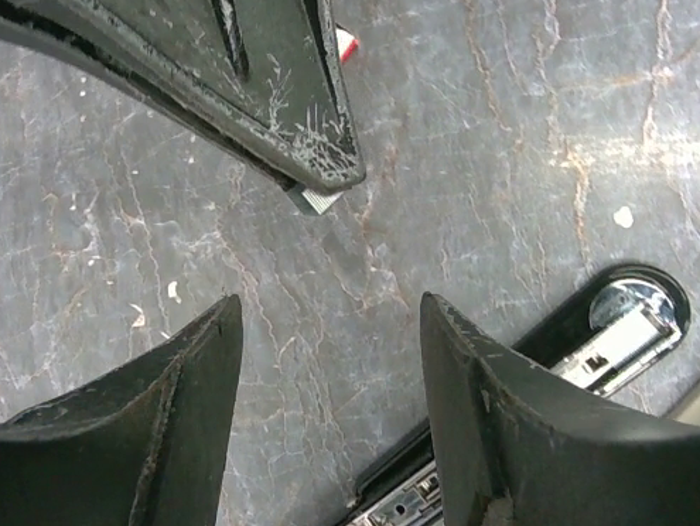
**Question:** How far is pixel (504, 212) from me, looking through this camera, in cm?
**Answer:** 22.7

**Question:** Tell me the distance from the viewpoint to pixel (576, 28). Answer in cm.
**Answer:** 21.8

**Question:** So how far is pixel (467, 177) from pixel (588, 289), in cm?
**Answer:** 6.5

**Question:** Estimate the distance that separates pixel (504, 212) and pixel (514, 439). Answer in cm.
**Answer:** 16.6

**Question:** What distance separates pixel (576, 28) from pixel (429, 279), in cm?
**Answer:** 11.6

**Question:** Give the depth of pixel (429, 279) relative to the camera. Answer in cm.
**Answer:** 23.6

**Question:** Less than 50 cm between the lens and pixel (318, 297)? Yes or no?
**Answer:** Yes

